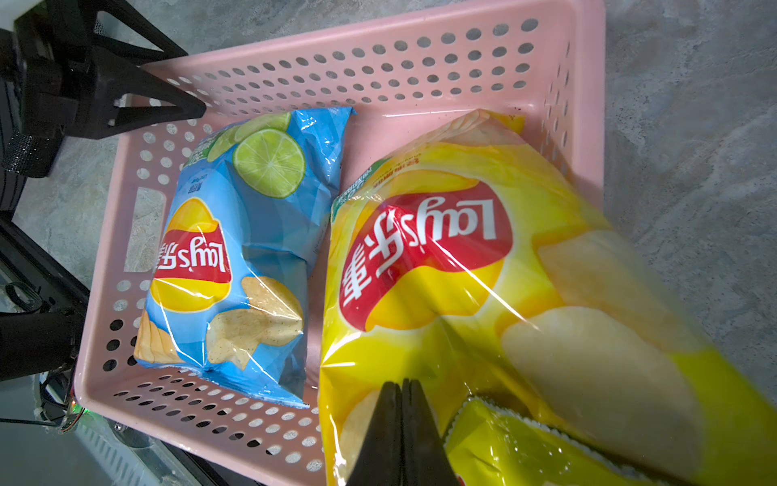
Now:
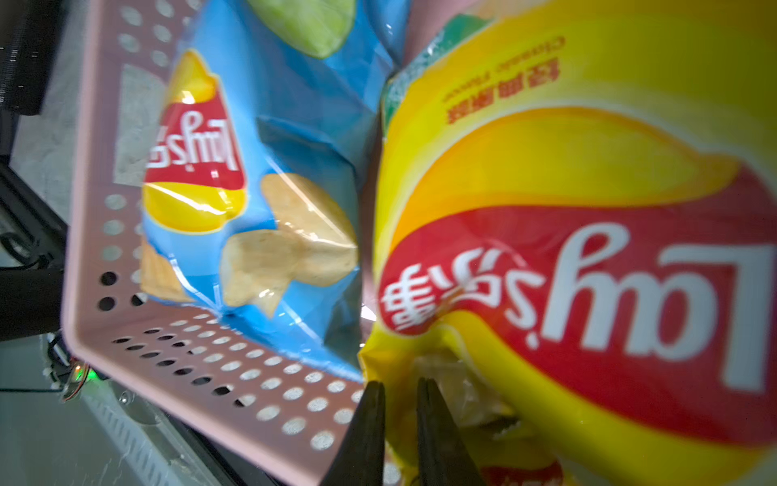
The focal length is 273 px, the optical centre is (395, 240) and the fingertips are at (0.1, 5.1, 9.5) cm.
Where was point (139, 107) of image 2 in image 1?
[144, 204]
